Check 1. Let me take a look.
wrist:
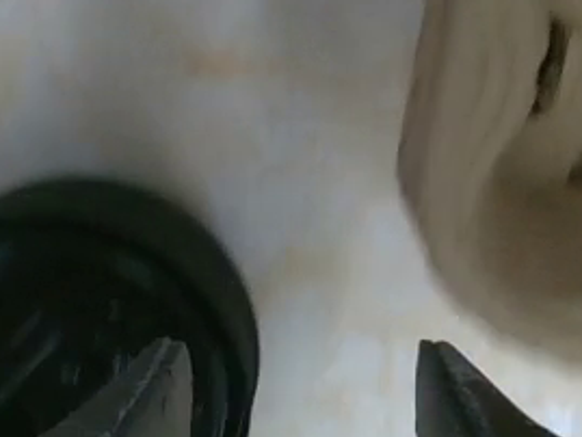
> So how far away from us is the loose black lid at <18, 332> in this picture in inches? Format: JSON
{"result_in": 8.5}
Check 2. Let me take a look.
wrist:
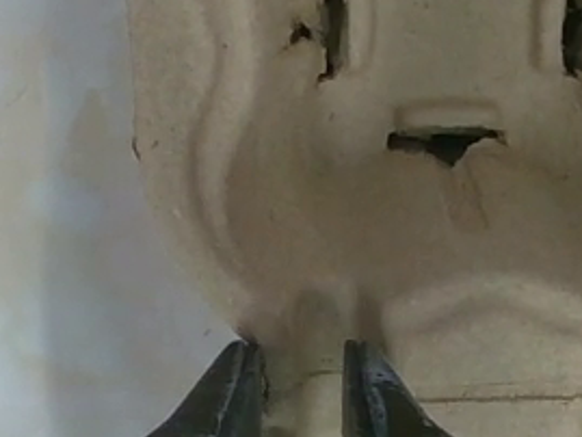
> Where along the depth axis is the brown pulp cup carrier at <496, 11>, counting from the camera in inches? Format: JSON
{"result_in": 6.5}
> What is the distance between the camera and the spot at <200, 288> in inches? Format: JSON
{"result_in": 5.6}
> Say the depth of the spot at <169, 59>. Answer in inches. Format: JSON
{"result_in": 5.1}
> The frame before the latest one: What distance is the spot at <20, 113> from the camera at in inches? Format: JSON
{"result_in": 9.6}
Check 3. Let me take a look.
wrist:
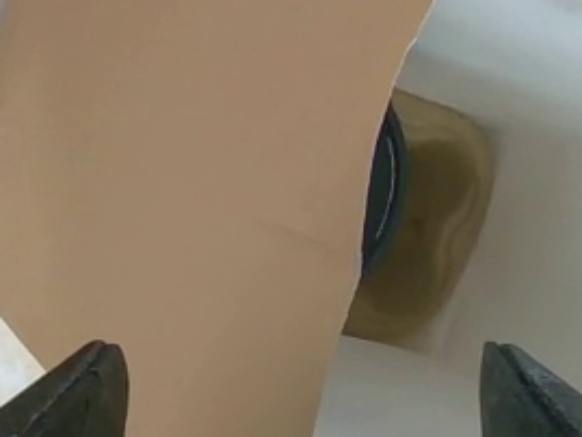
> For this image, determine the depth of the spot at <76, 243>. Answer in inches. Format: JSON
{"result_in": 9.4}
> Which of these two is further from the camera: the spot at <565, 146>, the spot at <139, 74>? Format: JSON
{"result": "spot at <565, 146>"}
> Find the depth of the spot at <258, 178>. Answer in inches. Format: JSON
{"result_in": 6.5}
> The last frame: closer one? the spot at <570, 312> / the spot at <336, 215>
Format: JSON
{"result": "spot at <336, 215>"}
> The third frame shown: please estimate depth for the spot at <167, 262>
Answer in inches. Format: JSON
{"result_in": 7.5}
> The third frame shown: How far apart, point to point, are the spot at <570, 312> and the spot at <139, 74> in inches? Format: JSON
{"result_in": 8.4}
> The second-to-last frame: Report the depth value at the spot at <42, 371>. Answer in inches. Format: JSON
{"result_in": 8.8}
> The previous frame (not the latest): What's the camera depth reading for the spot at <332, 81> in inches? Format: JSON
{"result_in": 6.7}
